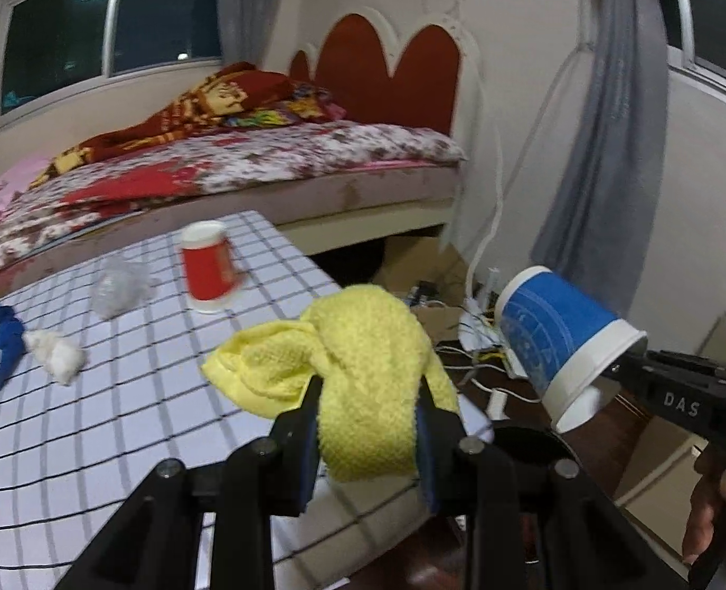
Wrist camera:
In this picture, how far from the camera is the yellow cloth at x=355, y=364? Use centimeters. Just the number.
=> 10.7
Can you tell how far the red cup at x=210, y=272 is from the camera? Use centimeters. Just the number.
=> 30.1
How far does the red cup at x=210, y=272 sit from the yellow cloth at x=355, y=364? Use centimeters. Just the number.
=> 25.1
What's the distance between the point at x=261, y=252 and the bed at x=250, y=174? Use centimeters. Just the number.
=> 26.4
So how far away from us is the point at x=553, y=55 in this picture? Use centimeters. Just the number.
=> 60.8
